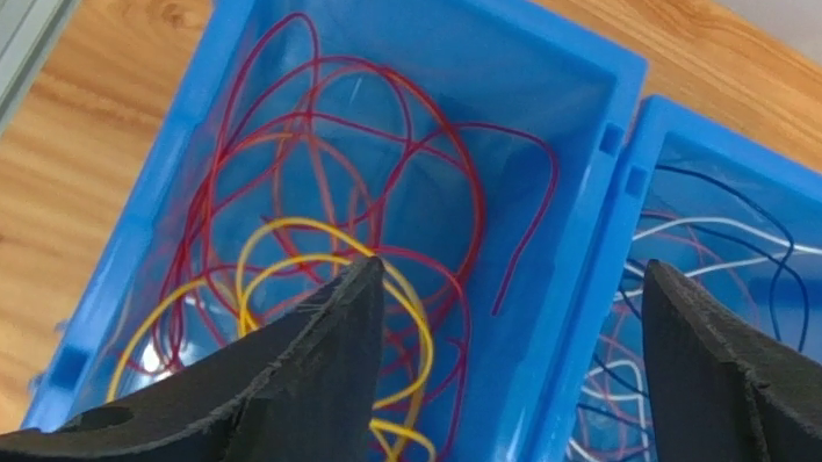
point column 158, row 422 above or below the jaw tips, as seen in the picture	below
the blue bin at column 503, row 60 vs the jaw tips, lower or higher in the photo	higher
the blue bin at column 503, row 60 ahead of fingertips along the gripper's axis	159 millimetres
